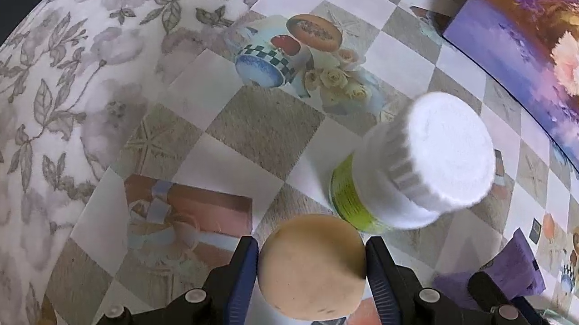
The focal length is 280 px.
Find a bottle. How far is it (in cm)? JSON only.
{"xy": [422, 164], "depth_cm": 9.5}
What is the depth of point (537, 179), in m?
0.24
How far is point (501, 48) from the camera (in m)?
0.24
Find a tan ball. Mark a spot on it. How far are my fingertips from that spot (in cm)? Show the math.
Where the fingertips would meet: pixel (308, 244), depth ~ 13.1 cm
Tan ball: pixel (311, 271), depth ~ 10.7 cm
Forward = object depth - fingertip depth = 10.7 - 13.1 = -2.4 cm
Right of the fingertips ~ 0.1 cm
Down from the fingertips ~ 0.5 cm
Straight-line distance = sqrt(forward**2 + right**2 + down**2) = sqrt((-2.4)**2 + 0.1**2 + 0.5**2) = 2.5 cm
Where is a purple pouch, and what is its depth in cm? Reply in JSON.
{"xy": [513, 269], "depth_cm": 16.5}
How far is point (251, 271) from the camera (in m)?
0.10
